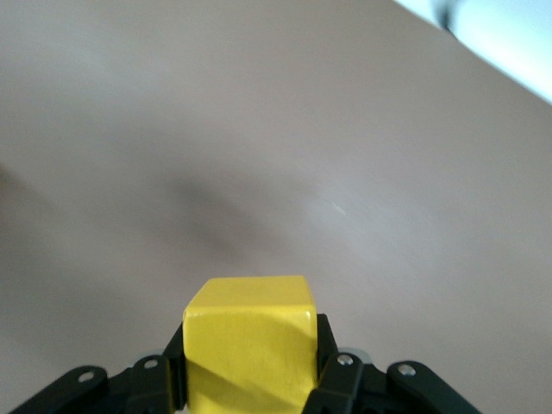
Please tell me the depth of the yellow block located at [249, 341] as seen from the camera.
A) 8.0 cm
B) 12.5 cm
B
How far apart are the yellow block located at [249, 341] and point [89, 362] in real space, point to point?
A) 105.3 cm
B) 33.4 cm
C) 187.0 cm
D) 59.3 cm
B
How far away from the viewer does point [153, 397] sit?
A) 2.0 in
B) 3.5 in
B
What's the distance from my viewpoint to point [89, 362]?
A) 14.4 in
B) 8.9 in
A
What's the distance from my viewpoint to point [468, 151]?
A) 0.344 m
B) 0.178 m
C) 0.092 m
A
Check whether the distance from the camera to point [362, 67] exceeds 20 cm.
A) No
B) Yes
B
